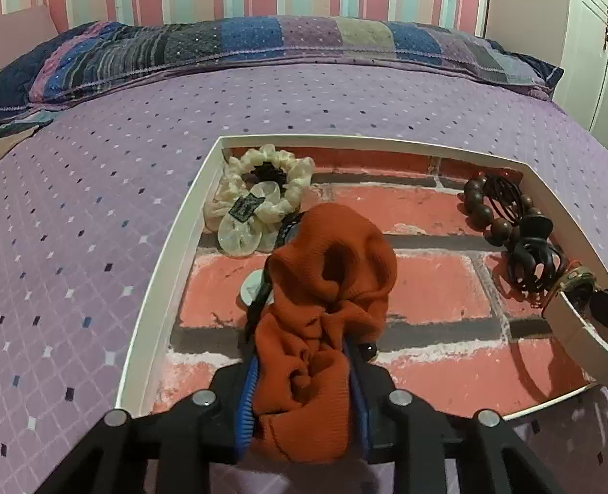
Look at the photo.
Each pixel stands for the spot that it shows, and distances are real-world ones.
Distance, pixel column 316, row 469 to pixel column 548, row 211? 31.0 centimeters
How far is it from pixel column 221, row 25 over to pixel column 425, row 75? 61.0 centimeters
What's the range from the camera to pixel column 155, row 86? 60.9 centimeters
